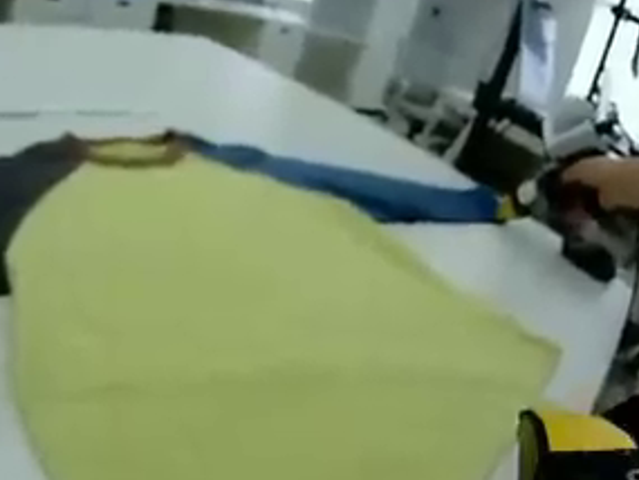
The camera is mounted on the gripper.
Q1. What's the depth of the spot at x=32, y=321 in this frame? Roughly is fine.
A1. roughly 222 mm

Q2. If I drew a straight line from the spot at x=315, y=463 to the spot at x=391, y=21, how long would it be? Roughly is fine.
A2. roughly 4205 mm

Q3. Work out how far the spot at x=442, y=111 is from the camera's viewpoint. Roughly is fine.
A3. roughly 2629 mm

